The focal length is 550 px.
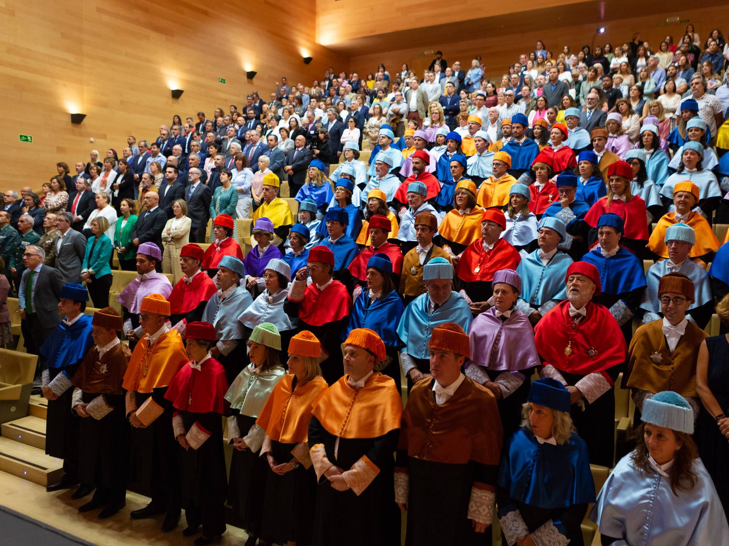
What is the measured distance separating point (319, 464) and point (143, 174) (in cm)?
890

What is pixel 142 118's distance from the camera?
14.9 meters

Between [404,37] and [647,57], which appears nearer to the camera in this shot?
[647,57]

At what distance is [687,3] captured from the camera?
45.2 ft

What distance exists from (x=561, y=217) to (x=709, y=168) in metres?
1.97

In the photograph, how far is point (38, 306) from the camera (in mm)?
6962

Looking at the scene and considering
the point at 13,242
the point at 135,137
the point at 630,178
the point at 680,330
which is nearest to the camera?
the point at 680,330

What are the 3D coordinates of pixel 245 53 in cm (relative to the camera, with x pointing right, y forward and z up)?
(-382, 1807, 711)

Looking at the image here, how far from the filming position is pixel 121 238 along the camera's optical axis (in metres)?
8.71

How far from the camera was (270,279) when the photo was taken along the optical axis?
4727 mm

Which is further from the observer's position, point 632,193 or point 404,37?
point 404,37

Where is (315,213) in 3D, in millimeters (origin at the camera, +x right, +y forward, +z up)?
(-606, 6975, 746)

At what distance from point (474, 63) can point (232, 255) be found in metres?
10.2

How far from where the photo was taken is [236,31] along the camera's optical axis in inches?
700

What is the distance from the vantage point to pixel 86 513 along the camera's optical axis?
4563 mm

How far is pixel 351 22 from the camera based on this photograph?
19.1m

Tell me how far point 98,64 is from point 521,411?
14315mm

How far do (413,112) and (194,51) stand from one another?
30.7ft

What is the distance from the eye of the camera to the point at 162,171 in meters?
10.8

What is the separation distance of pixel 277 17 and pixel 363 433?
61.7ft

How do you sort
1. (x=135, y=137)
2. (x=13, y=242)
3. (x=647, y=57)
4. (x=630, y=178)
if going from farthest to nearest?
1. (x=135, y=137)
2. (x=647, y=57)
3. (x=13, y=242)
4. (x=630, y=178)

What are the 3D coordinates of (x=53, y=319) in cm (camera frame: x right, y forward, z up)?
(-383, 702, -58)

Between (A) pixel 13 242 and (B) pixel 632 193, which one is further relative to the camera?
(A) pixel 13 242
